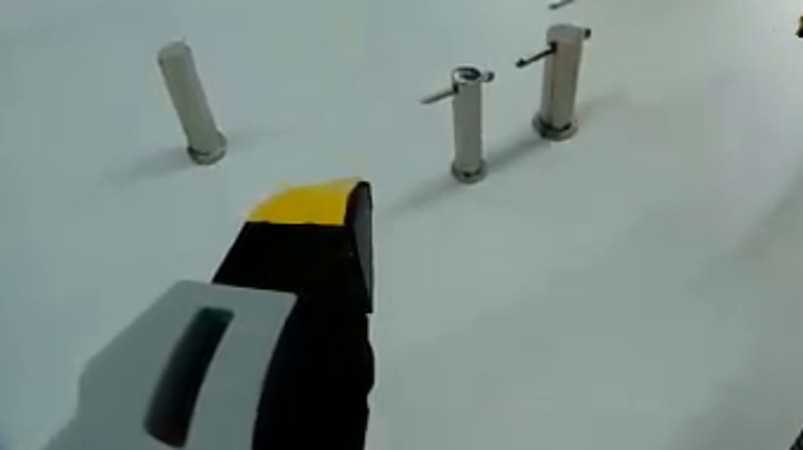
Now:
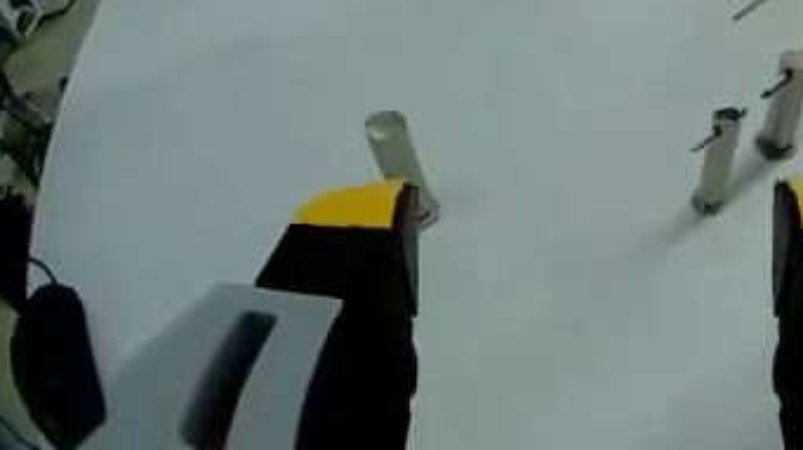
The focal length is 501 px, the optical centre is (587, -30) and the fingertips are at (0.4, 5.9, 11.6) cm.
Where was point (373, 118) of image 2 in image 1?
[167, 47]
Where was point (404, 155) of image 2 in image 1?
[188, 85]
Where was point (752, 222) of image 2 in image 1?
[509, 190]
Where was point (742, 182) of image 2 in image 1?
[508, 156]
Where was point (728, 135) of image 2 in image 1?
[468, 97]
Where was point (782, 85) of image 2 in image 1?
[544, 58]
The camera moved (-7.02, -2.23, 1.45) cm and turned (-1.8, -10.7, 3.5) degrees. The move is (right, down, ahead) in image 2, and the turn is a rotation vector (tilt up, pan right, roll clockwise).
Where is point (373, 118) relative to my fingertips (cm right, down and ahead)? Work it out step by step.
Same point in image 1: (167, 47)
Lens distortion: too large to triangulate
Depth by eye ≈ 20.1 cm
Right of the camera ≈ -9.5 cm
Down from the camera ≈ 6.6 cm
Offset = (right, down, depth) − fingertips = (-9.5, 6.6, 20.1) − (0.4, 5.9, 11.6) = (-9.9, 0.7, 8.5) cm
Would closing now pinch that exact spot? no
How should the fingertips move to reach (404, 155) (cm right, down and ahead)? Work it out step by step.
Same point in image 1: (188, 85)
Lens distortion: too large to triangulate
Depth by eye ≈ 20.4 cm
Right of the camera ≈ -8.3 cm
Down from the camera ≈ 8.3 cm
Offset = (right, down, depth) − fingertips = (-8.3, 8.3, 20.4) − (0.4, 5.9, 11.6) = (-8.7, 2.4, 8.8) cm
Would closing now pinch that exact spot? no
